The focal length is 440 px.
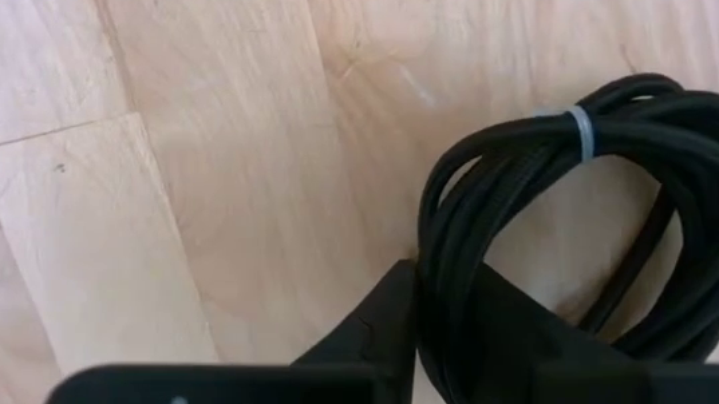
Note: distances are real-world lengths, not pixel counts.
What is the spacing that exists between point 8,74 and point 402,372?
121 millimetres

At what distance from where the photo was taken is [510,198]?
0.081 m

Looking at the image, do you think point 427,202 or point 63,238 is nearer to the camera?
point 427,202

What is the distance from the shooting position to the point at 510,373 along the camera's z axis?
0.208 ft

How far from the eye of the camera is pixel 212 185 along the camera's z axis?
0.113 m

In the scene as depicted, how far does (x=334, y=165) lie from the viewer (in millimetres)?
107

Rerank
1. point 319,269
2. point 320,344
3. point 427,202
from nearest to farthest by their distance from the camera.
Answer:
1. point 320,344
2. point 427,202
3. point 319,269

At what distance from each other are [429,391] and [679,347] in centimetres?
5.7

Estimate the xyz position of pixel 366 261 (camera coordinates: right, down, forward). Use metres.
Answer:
(0.002, 0.015, 0.111)

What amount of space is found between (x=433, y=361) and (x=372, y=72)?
0.066m

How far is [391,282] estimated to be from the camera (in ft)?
0.293

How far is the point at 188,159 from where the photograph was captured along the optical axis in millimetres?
112

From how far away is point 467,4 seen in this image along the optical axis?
95 millimetres

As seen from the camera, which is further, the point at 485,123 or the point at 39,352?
the point at 39,352

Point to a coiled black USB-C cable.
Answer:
[627, 187]

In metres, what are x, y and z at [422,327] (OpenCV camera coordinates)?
(0.014, 0.027, 0.093)

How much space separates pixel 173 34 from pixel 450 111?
0.068 m

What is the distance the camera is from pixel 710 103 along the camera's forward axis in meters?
0.074
